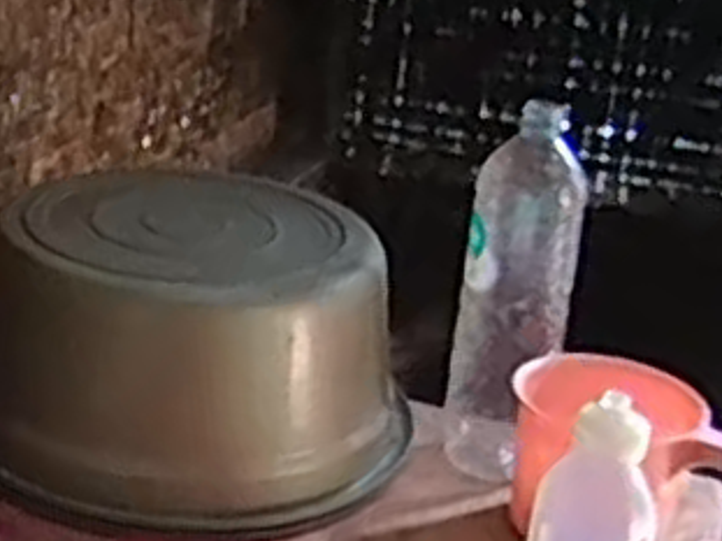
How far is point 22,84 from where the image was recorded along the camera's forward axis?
1.478 metres

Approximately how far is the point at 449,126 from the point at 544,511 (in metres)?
1.627

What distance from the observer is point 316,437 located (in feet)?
3.651

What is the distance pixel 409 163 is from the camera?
96.83 inches

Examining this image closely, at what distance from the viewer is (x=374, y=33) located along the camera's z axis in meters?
2.403

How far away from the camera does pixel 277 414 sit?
42.45 inches

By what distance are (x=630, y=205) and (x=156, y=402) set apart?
1499mm

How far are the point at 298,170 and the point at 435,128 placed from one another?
26.1cm

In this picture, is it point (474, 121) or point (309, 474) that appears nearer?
point (309, 474)

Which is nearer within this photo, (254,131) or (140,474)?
(140,474)

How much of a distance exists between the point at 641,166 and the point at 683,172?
67mm

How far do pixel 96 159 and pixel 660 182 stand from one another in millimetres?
1069

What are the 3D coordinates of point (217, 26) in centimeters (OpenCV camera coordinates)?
(-21.7, -36.8, 200.0)

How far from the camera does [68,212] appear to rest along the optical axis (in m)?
1.118

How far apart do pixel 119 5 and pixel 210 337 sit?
749 mm

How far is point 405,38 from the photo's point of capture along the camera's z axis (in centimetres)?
241.3

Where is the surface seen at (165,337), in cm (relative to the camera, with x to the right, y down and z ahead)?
(-14.9, 5.2, 101.4)

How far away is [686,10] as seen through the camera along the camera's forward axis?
2262 mm

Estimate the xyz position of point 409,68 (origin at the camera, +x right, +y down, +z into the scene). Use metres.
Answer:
(0.082, -0.361, 2.425)

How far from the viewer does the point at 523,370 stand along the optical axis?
109.6 centimetres
